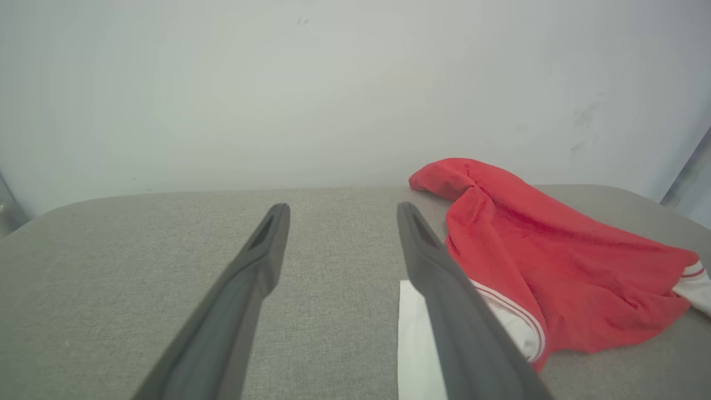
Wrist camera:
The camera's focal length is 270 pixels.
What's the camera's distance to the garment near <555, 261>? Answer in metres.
Around 0.298 metres.
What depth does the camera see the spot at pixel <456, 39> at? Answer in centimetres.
Around 55.2 centimetres.
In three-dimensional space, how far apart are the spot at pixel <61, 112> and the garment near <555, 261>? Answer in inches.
Around 33.5 inches.
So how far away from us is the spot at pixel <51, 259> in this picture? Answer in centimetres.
Around 27.7 centimetres.
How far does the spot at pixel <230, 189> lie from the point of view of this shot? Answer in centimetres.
Around 62.7 centimetres.
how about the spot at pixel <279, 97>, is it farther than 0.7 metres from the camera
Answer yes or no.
No.
